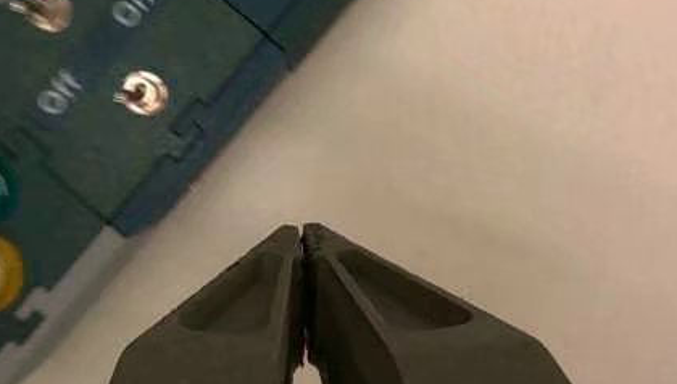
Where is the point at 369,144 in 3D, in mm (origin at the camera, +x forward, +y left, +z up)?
(367, -16, 26)

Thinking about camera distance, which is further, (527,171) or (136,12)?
(527,171)

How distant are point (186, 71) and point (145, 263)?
13.7 centimetres

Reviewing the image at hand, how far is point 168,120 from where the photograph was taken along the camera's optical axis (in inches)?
10.43

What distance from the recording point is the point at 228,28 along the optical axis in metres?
0.264

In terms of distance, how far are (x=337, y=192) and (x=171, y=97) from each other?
127mm

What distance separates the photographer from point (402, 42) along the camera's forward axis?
36.6cm

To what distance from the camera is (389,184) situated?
0.368m

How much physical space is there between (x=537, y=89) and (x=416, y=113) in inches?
2.52

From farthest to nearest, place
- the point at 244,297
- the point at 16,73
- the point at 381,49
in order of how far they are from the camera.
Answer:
the point at 381,49, the point at 16,73, the point at 244,297

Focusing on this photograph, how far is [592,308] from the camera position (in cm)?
37.4

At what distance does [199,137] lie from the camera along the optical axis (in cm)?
26.7

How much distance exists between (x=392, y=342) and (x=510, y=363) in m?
0.014

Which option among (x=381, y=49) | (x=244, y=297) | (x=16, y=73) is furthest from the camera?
(x=381, y=49)

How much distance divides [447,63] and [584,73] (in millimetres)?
71

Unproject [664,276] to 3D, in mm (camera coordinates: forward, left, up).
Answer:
(376, -165, -42)

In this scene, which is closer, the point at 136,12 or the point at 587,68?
the point at 136,12

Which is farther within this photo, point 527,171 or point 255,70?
point 527,171

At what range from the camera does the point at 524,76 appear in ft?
1.212

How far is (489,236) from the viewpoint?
0.371 metres

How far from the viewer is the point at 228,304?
0.322 feet

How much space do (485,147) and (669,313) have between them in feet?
0.409

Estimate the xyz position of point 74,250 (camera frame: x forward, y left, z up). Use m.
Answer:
(0.266, 0.105, -0.024)
